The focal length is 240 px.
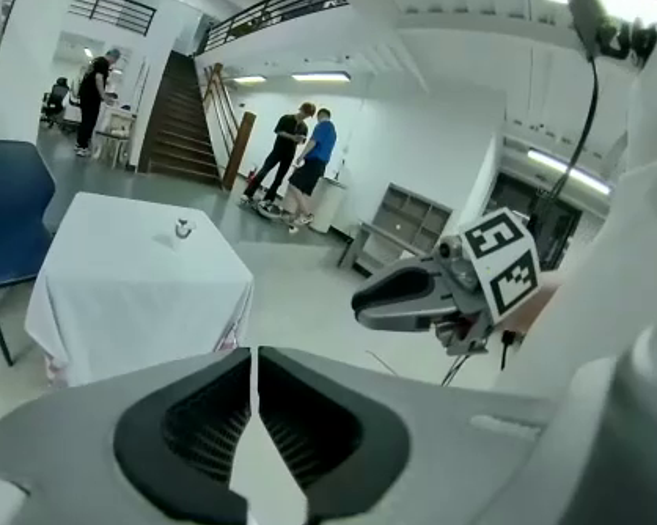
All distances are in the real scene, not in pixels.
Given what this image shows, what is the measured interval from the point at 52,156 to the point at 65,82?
12.104 feet

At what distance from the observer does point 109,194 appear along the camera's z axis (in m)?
1.440

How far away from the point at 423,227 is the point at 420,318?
3.054 metres

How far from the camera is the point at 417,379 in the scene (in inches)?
74.00

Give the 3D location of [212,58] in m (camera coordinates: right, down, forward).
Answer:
(-2.271, -4.488, 3.637)

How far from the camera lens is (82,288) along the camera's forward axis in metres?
0.375

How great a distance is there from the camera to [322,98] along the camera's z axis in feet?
12.338

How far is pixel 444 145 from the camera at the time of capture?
286.1 cm

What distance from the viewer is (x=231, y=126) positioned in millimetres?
3655

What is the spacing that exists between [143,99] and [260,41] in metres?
2.405

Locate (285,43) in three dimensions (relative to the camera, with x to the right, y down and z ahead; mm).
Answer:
(-444, -3297, 2682)

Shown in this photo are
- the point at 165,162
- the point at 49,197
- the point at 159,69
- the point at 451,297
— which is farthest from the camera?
the point at 165,162

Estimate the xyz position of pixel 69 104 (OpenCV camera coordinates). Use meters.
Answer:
(-5.377, -3.392, 2.428)

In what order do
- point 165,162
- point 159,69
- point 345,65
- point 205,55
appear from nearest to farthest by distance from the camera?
1. point 159,69
2. point 165,162
3. point 345,65
4. point 205,55

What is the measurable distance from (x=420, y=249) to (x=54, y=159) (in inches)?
181.69

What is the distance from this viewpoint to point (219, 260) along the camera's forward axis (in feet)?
2.514

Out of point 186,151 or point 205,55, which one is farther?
point 205,55

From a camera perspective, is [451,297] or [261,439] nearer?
[451,297]

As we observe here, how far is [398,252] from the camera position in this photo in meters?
3.225

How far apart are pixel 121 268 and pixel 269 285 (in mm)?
1627

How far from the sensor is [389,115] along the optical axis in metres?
3.196

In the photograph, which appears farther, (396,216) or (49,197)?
(396,216)

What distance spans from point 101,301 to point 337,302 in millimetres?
2134
